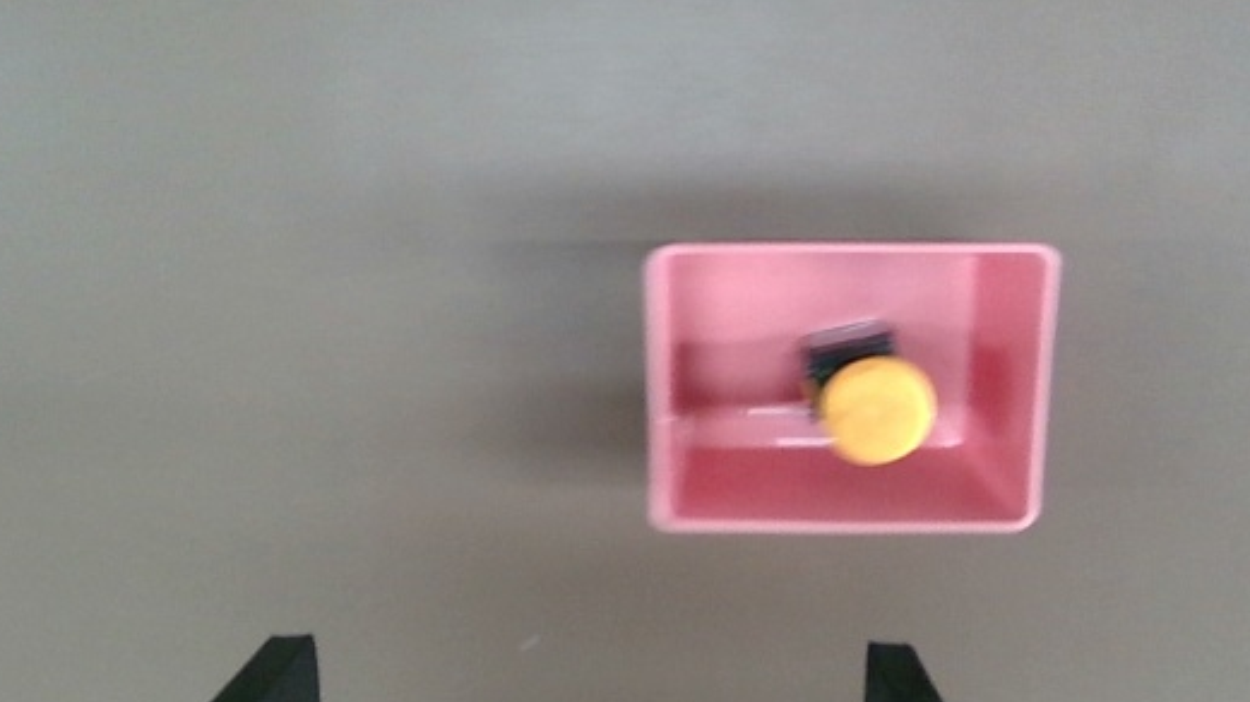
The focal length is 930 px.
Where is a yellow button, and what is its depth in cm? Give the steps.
Location: (878, 407)
Edges: (829, 433), (930, 383)
Size in pixels = sqrt((930 - 829)^2 + (433 - 383)^2) = 113 px
True size ≈ 4.0 cm
Distance from the camera = focal length * true size / size in pixels = 930 * 4.0 / 113 = 32.9 cm
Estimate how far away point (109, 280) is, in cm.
41.4
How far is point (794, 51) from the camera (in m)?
0.385
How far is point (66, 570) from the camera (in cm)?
44.3
